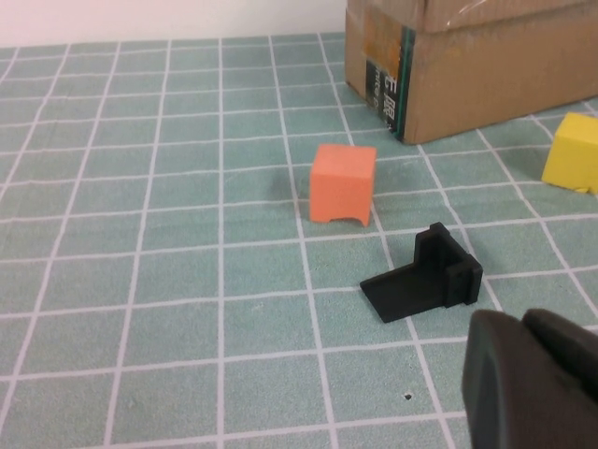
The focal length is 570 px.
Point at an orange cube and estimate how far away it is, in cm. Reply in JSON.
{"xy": [343, 182], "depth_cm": 32.9}
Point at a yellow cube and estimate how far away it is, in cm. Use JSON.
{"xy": [572, 152], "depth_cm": 35.5}
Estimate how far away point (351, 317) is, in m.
0.294
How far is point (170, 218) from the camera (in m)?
0.360
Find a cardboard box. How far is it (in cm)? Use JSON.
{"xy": [467, 65], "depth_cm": 38.3}
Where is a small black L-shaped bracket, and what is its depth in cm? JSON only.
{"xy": [425, 273], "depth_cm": 30.9}
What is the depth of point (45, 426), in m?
0.254
